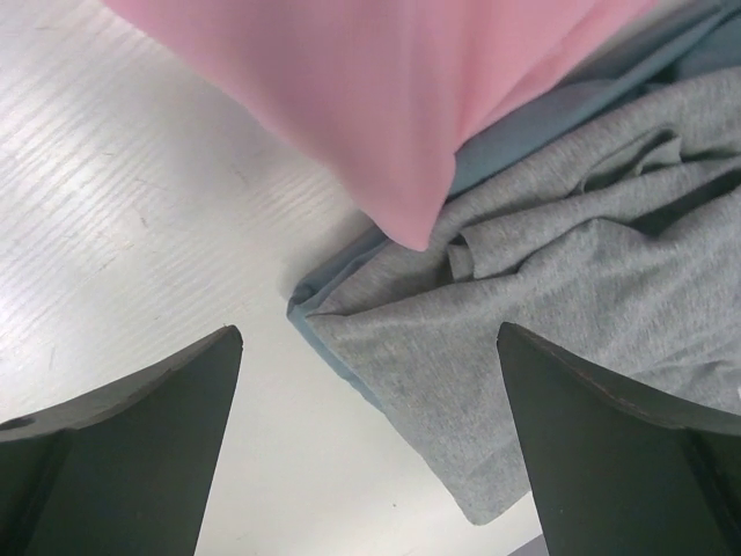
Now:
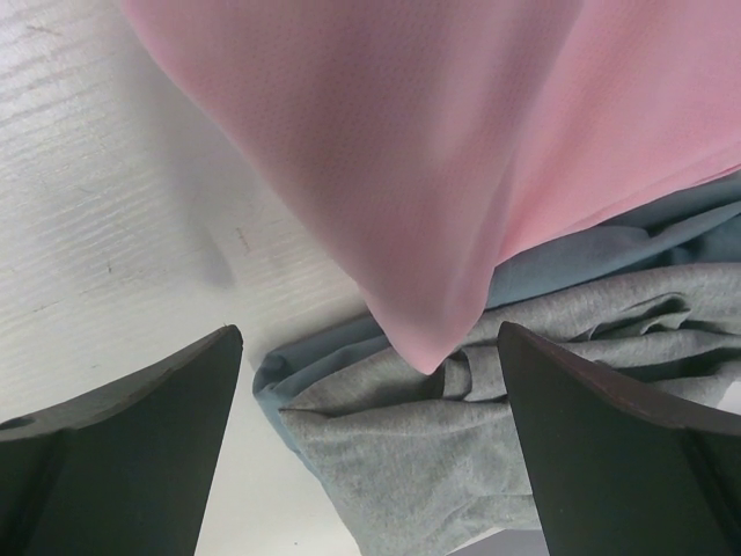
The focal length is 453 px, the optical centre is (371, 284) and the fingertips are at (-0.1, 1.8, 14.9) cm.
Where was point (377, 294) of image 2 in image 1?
[347, 178]
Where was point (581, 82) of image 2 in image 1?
out of view
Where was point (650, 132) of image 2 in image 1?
out of view
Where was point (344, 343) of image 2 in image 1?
[355, 255]
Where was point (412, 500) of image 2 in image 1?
[462, 400]
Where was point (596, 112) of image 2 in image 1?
out of view
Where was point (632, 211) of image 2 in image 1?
[594, 63]
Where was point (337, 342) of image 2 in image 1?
[350, 257]
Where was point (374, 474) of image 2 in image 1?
[412, 372]
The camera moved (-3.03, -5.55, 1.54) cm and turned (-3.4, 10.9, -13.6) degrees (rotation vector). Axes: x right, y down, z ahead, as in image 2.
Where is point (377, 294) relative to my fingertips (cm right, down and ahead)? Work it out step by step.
In image 1: (347, 178)
Lens distortion: small
With the camera's turn undone = (347, 178) rotated by (3.4, -10.9, 13.6) degrees = (289, 133)
Disparity in y = 133 - 294 = -161 px
Pixels from centre = 133 - 284 = -151 px
Depth = (focal length * move down - pixels from centre * move ahead) / disparity = (453 * (-5.55) - (-151) * 1.54) / (-161) = (-2514.15 - (-232.54)) / (-161) = -2281.61 / (-161) = 14.2 cm
Right of the camera = (x - centre x) * depth / focal length = (377 - 371) * 14.2 / 453 = 0.2 cm
Down from the camera = (y - centre y) * depth / focal length = (294 - 284) * 14.2 / 453 = 0.3 cm
Offset = (right, down, depth) - fingertips = (0.2, 0.3, 14.2) - (-0.1, 1.8, 14.9) = (0.3, -1.5, -0.7) cm
Between the fingers? maybe
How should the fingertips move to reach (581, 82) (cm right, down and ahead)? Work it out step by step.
In image 1: out of view, so can't triangulate
Depth ~ 13.0 cm
Right of the camera = (x - centre x) * depth / focal length = (581 - 371) * 13.0 / 453 = 6.0 cm
Down from the camera = (y - centre y) * depth / focal length = (82 - 284) * 13.0 / 453 = -5.8 cm
Offset = (right, down, depth) - fingertips = (6.0, -5.8, 13.0) - (-0.1, 1.8, 14.9) = (6.1, -7.6, -1.9) cm
Between the fingers? no
